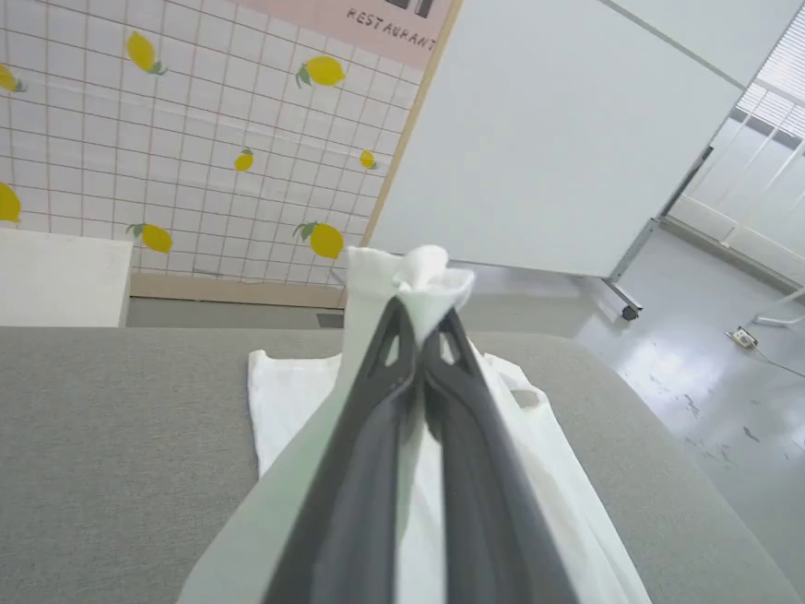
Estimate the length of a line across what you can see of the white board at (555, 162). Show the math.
True span ≈ 78.5 cm
Edge pixels: (514, 266), (615, 12)
Span in pixels = √((615 - 514)² + (266 - 12)²) = 273 px
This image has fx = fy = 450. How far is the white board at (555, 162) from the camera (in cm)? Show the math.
Depth = focal length × true span / span in pixels = 450 × 78.5 / 273 = 129.4 cm
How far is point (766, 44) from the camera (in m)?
1.321
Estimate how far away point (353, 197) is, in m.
0.981
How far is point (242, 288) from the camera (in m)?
1.034
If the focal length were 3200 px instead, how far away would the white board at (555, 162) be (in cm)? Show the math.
Depth = focal length × true span / span in pixels = 3200 × 78.5 / 273 = 920.1 cm
